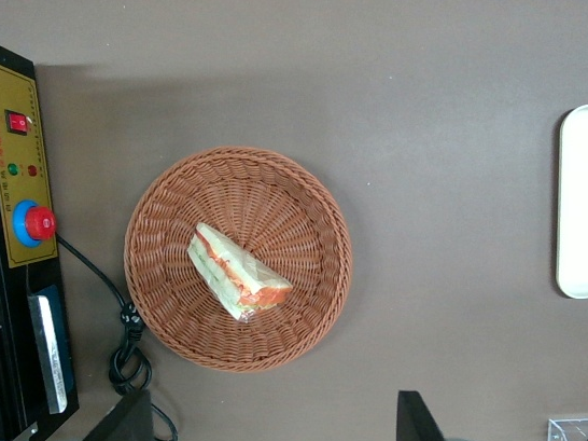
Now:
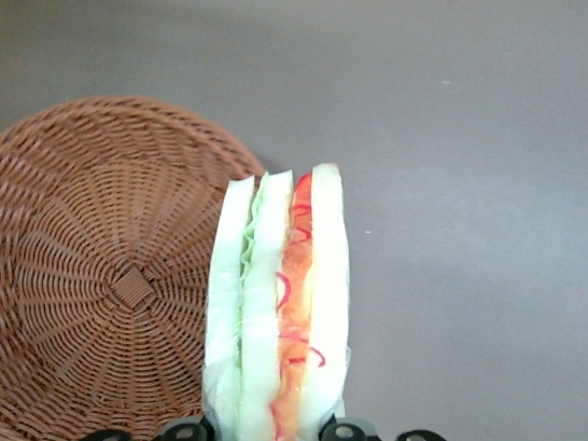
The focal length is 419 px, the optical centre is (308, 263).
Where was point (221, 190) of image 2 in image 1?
[275, 185]
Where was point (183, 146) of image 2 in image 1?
[248, 166]
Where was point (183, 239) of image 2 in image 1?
[263, 221]
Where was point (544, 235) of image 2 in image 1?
[474, 153]
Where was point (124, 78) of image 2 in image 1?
[192, 133]
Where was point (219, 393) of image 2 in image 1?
moved
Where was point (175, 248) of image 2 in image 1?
[260, 228]
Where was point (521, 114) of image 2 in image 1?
[441, 83]
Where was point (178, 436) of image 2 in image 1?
on the gripper
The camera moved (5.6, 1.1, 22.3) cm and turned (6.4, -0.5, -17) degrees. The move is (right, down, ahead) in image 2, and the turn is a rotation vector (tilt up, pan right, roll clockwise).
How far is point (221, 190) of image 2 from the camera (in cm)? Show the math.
In image 1: (275, 185)
Lens distortion: small
With the camera's turn undone = (275, 185) rotated by (-6.4, 0.5, 17) degrees = (296, 226)
Parallax in x = 296 − 221 = 75 px
Pixels from centre = 296 − 308 = -12 px
Depth = (focal length × move right − pixels from centre × move ahead) ÷ parallax = (419 × 5.6 − (-12) × 22.3) ÷ 75 = (2346.4 − (-267.6)) ÷ 75 = 2614 ÷ 75 = 34.9 cm
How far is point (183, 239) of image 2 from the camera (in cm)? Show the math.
In image 1: (263, 221)
Lens distortion: small
With the camera's turn undone = (263, 221) rotated by (-6.4, 0.5, 17) degrees = (274, 257)
Parallax in x = 274 − 183 = 91 px
Pixels from centre = 274 − 308 = -34 px
Depth = (focal length × move right − pixels from centre × move ahead) ÷ parallax = (419 × 5.6 − (-34) × 22.3) ÷ 91 = (2346.4 − (-758.2)) ÷ 91 = 3104.6 ÷ 91 = 34.1 cm
